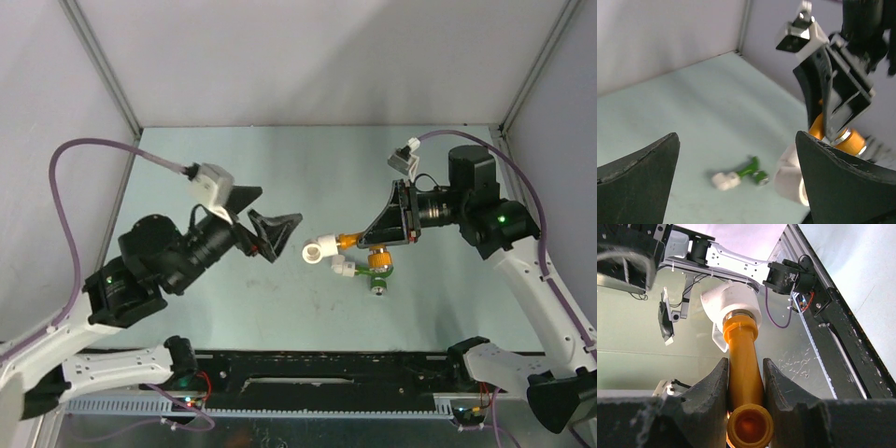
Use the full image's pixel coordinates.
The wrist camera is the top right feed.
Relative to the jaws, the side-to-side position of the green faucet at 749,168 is 33 mm to the right.
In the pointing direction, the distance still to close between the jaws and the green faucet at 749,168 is 159 mm.
